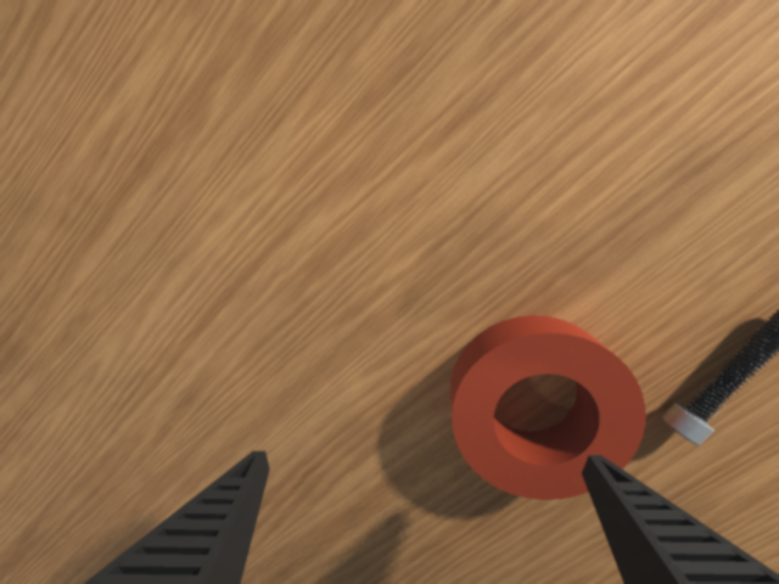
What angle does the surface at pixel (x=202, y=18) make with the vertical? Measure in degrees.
90
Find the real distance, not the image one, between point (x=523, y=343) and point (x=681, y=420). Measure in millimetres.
61
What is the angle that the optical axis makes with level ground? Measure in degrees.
76
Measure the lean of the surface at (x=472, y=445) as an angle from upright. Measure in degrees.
90
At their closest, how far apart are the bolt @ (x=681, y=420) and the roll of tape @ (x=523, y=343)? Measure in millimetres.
14
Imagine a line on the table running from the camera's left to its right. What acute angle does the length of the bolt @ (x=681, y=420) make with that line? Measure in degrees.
59
